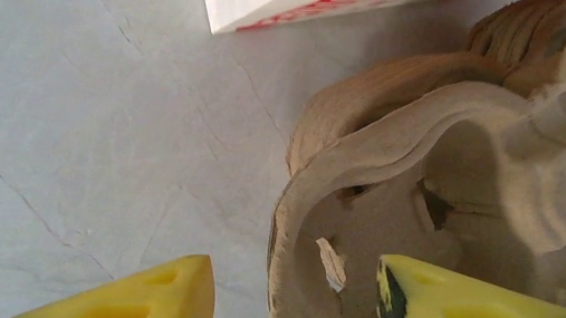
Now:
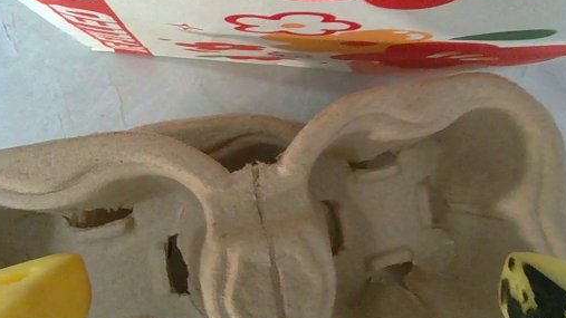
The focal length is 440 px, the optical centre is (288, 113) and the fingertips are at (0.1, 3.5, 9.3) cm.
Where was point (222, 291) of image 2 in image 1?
[540, 203]
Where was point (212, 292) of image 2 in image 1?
[531, 206]
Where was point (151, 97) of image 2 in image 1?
[276, 68]
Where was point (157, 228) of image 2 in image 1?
[407, 178]
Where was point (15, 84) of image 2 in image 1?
[148, 88]
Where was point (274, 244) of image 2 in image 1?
out of view
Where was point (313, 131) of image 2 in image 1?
out of view
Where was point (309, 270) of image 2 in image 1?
out of view
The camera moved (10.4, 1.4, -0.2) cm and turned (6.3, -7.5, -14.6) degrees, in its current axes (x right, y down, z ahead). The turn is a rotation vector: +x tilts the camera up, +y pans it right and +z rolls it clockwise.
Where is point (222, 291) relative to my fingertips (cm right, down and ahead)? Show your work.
Match in image 1: (540, 203)
Lens distortion: small
Corrected for the turn = (540, 203) rotated by (-6.3, 7.5, 14.6) degrees = (592, 342)
Shift in x = 592 - 222 = 370 px
Pixels from centre = 592 - 288 = 304 px
Depth = (focal length * move right - pixels from centre * move ahead) / shift = (440 * 10.4 - 304 * (-0.2)) / 370 = (4576 - (-60.8)) / 370 = 4636.8 / 370 = 12.5 cm
Right of the camera = (x - centre x) * depth / focal length = (222 - 288) * 12.5 / 440 = -1.9 cm
Down from the camera = (y - centre y) * depth / focal length = (291 - 113) * 12.5 / 440 = 5.1 cm
From the fingertips = (right, down, depth) - fingertips = (-1.9, 5.1, 12.5) - (0.1, 3.5, 9.3) = (-2.0, 1.6, 3.2) cm
Between the fingers? no
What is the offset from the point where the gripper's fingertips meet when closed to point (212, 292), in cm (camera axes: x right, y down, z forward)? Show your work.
Match in image 1: (531, 206)
Lens distortion: small
Corrected for the turn = (531, 206) rotated by (-6.3, 7.5, 14.6) degrees = (581, 342)
Shift in x = 581 - 212 = 369 px
Pixels from centre = 581 - 288 = 293 px
Depth = (focal length * move right - pixels from centre * move ahead) / shift = (440 * 10.4 - 293 * (-0.2)) / 369 = (4576 - (-58.6)) / 369 = 4634.6 / 369 = 12.6 cm
Right of the camera = (x - centre x) * depth / focal length = (212 - 288) * 12.6 / 440 = -2.2 cm
Down from the camera = (y - centre y) * depth / focal length = (292 - 113) * 12.6 / 440 = 5.1 cm
From the fingertips = (right, down, depth) - fingertips = (-2.2, 5.1, 12.6) - (0.1, 3.5, 9.3) = (-2.3, 1.6, 3.3) cm
Between the fingers? no
